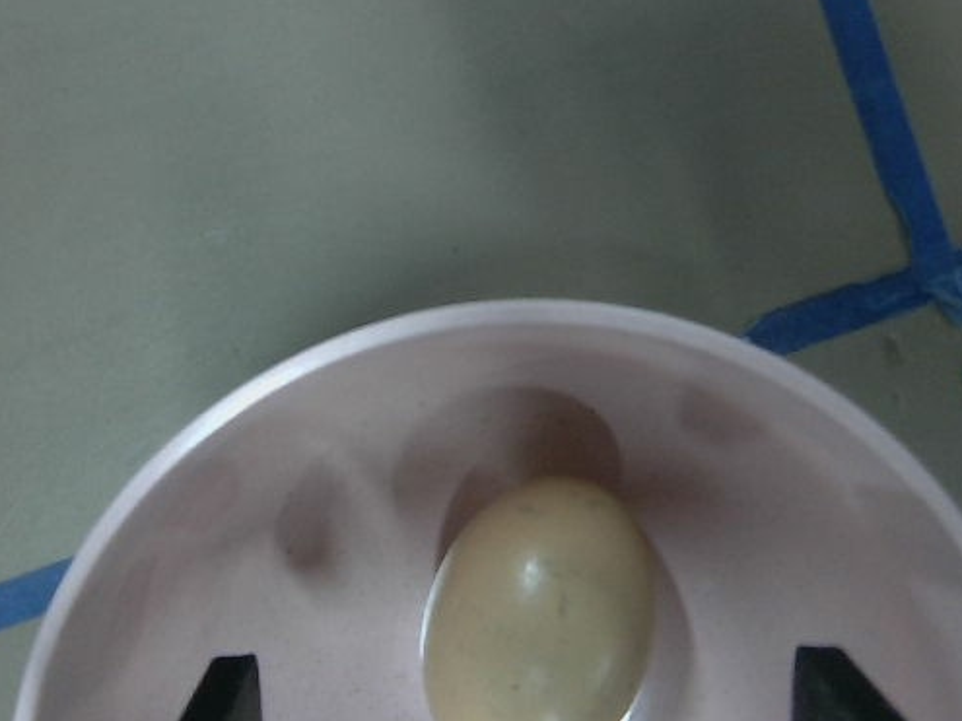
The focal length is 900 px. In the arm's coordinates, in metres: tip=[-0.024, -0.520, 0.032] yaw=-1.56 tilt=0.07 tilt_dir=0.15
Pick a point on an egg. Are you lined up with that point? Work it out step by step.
Egg: at (537, 615)
Where the gripper would land: (519, 676)
Gap right in the picture ~ 0.003 m
Gap up in the picture ~ 0.011 m
Picture right, in the arm's axes = (cos(yaw), sin(yaw)) = (cos(-1.56), sin(-1.56)) = (0.011, -1.000)
Picture up, in the arm's axes = (-sin(yaw), cos(yaw)) = (1.000, 0.011)
Move = gap right * picture right + gap up * picture up = 0.003 * (0.011, -1.000) + 0.011 * (1.000, 0.011) = (0.011, -0.003) m
Target = tip + move = (-0.024, -0.520) + (0.011, -0.003) = (-0.013, -0.523) m
Length of the move = sqrt(0.011**2 + (-0.003)**2) = 0.011 m
Lined up (within 0.02 m)? 0.011 < 0.02, so yes
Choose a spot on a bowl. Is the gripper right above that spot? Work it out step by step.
Bowl: at (282, 535)
Where the gripper would land: (519, 676)
Gap right in the picture ~ -0.047 m
Gap up in the picture ~ 0.021 m
Picture right, in the arm's axes = (cos(yaw), sin(yaw)) = (cos(-1.56), sin(-1.56)) = (0.011, -1.000)
Picture up, in the arm's axes = (-sin(yaw), cos(yaw)) = (1.000, 0.011)
Move = gap right * picture right + gap up * picture up = -0.047 * (0.011, -1.000) + 0.021 * (1.000, 0.011) = (0.020, 0.047) m
Target = tip + move = (-0.024, -0.520) + (0.020, 0.047) = (-0.004, -0.473) m
Length of the move = sqrt(0.020**2 + 0.047**2) = 0.051 m
Lined up (within 0.02 m)? 0.051 >= 0.02, so no
